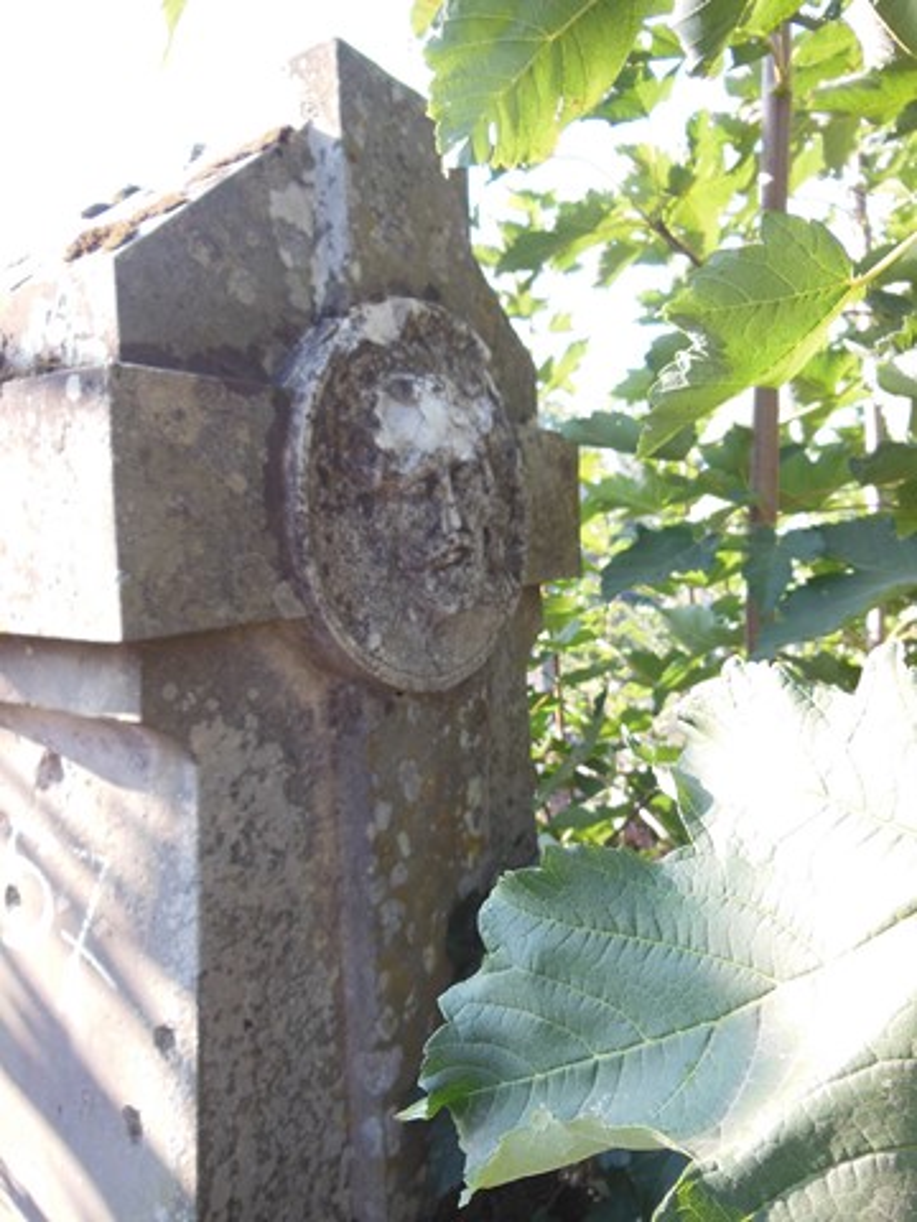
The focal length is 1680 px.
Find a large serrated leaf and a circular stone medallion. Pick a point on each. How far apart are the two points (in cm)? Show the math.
Large serrated leaf: pixel (752, 319), depth ≈ 78.5 cm
Circular stone medallion: pixel (401, 492), depth ≈ 111.9 cm
Difference across the image ≈ 18.5 cm
Depth difference = 111.9 − 78.5 = 33.4 cm
Distance = √(difference across the image² + depth difference²) = √(18.5² + 33.4²) = 38.2 cm
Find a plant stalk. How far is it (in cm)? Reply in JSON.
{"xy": [767, 395], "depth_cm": 129.3}
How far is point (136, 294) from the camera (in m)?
1.002
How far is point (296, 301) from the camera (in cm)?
109.4
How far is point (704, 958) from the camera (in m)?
0.679
